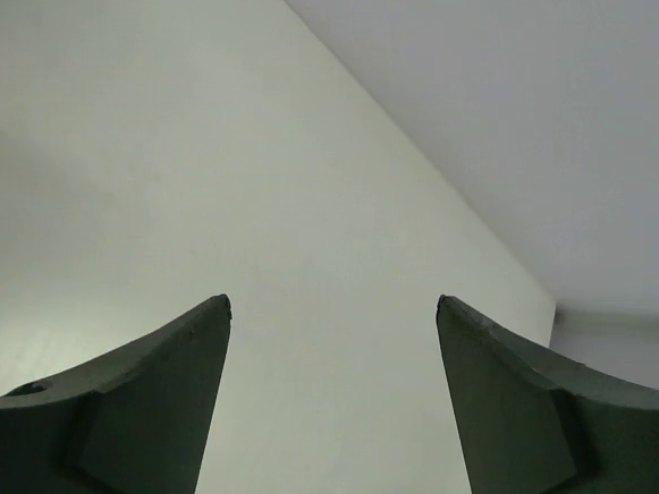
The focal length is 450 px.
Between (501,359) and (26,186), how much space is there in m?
0.315

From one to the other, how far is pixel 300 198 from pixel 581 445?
0.401 meters

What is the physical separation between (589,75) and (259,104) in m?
0.300

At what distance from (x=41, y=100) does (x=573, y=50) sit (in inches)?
16.31

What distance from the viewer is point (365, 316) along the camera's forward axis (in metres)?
0.512

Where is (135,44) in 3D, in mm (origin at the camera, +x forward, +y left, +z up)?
(343, 149, 155)

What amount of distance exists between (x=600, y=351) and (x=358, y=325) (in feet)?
2.051

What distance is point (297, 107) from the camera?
1.478 feet

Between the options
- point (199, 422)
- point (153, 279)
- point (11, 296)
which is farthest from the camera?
point (153, 279)

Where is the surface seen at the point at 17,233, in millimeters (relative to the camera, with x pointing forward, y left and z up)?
(289, 202, 8)

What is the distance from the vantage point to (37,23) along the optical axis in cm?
30.0

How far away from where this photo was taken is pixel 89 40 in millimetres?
321

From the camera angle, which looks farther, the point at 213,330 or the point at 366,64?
the point at 366,64

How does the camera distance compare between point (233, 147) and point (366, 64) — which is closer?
point (233, 147)

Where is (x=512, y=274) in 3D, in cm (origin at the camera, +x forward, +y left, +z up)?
(76.9, -31.9, -4.9)

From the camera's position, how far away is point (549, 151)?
0.496 m

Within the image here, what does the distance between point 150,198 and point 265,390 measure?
0.661 feet

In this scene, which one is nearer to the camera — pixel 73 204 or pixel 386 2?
pixel 73 204

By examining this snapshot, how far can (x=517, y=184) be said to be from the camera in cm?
57.2

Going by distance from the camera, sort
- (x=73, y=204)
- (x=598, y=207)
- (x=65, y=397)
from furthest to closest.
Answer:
(x=598, y=207), (x=73, y=204), (x=65, y=397)

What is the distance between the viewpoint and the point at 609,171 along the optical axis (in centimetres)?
49.2

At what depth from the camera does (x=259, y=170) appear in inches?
16.43

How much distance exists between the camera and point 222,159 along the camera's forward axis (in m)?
0.391
